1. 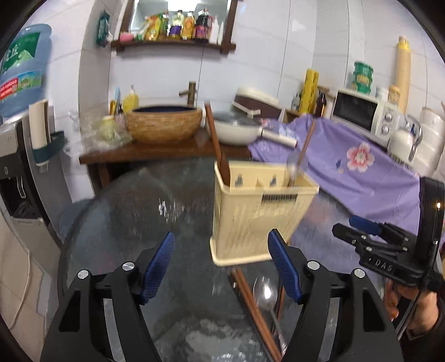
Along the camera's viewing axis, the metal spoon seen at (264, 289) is 9.1 in out.
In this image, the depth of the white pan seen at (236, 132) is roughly 28.6 in.
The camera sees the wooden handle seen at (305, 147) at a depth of 10.2 in.
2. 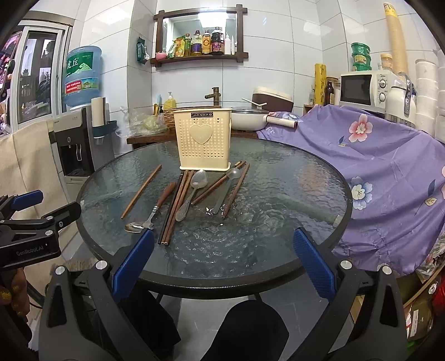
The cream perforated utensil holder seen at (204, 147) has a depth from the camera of 16.5 in.
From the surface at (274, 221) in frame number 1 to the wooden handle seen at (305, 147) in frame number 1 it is 5.3 in.
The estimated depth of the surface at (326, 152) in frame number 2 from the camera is 27.6 in.
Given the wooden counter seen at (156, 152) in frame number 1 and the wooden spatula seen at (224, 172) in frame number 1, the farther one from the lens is the wooden counter.
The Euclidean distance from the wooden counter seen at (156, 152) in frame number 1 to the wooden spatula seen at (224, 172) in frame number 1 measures 20.3 in.
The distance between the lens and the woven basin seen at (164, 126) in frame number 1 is 25.0 in.
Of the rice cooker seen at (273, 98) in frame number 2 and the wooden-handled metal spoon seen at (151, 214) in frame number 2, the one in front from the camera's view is the wooden-handled metal spoon.
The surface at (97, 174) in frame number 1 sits 26.8 in from the camera.
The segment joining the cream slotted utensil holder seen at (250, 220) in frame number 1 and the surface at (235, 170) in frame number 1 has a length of 3.1 in.
